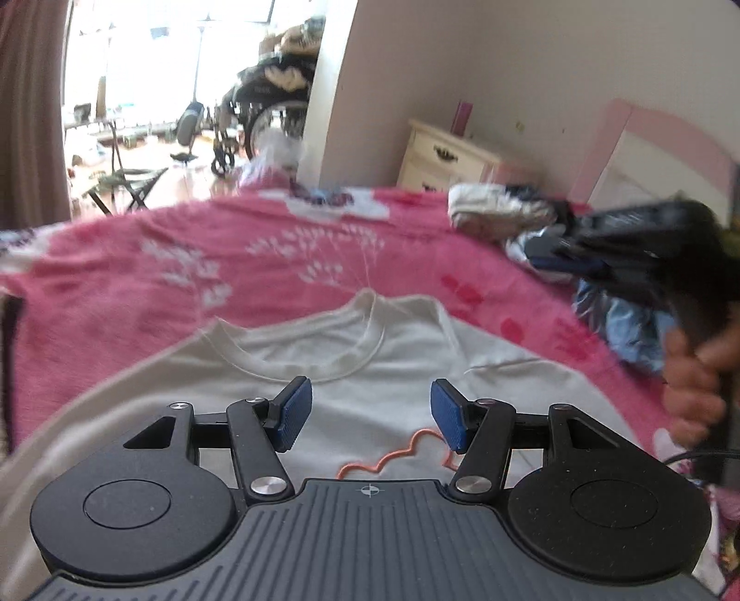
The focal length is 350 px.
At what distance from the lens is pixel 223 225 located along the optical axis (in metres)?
0.478

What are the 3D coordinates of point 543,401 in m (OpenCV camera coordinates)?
(0.189, 0.107, 0.342)

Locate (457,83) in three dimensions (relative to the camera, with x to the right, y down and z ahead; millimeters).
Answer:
(430, -1129, 1476)

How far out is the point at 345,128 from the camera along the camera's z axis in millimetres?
1455

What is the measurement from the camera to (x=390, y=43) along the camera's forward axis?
124.0 centimetres

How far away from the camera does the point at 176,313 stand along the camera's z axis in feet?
1.094

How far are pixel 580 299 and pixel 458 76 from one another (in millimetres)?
1490

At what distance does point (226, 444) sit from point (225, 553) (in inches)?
2.02

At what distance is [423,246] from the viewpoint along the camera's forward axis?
57.6 centimetres

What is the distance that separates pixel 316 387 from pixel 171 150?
235.9 centimetres

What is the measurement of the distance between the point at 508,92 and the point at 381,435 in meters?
1.739

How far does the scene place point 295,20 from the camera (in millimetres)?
1870

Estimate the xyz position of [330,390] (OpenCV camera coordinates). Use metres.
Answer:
(-0.039, 0.079, 0.310)

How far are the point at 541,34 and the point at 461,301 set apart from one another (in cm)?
157.9

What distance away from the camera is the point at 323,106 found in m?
1.443

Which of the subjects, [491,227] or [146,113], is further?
[146,113]

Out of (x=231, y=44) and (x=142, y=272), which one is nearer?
(x=142, y=272)

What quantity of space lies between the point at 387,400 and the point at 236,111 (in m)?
1.944

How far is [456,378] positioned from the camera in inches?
13.91

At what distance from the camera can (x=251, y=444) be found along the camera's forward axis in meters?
0.076

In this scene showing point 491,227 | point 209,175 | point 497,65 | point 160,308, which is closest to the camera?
point 160,308

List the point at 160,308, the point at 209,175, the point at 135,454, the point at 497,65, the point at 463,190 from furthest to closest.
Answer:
the point at 209,175 → the point at 497,65 → the point at 463,190 → the point at 160,308 → the point at 135,454
